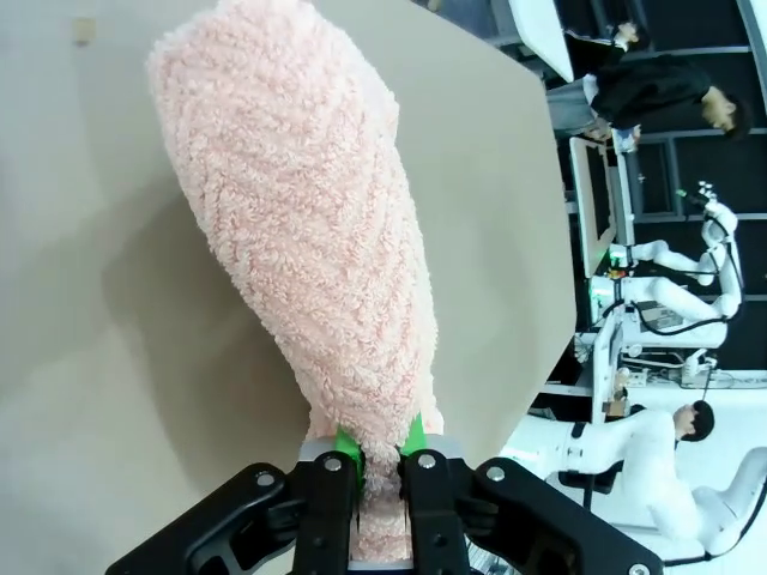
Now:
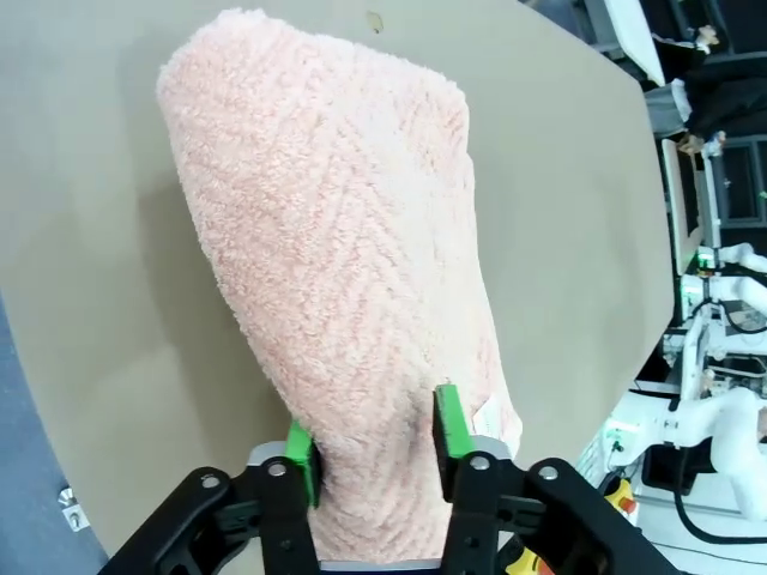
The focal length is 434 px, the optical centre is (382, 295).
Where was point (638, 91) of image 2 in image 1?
[541, 90]
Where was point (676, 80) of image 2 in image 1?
[588, 76]
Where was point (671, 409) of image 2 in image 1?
[575, 435]
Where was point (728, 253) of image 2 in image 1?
[641, 250]
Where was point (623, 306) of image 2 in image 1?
[505, 340]
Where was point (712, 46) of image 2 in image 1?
[631, 43]
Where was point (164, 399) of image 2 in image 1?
out of view
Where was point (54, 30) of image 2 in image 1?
out of view
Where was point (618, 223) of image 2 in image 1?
[499, 243]
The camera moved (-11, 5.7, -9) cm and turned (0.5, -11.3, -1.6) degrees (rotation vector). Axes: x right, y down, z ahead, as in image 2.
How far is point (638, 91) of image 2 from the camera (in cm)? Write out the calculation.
Same point in image 1: (541, 90)
Lens distortion: too large to triangulate
Depth by eye ≈ 82.2 cm
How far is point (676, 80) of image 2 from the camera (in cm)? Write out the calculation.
Same point in image 1: (588, 76)
Lens distortion: too large to triangulate
Depth by eye ≈ 161.1 cm
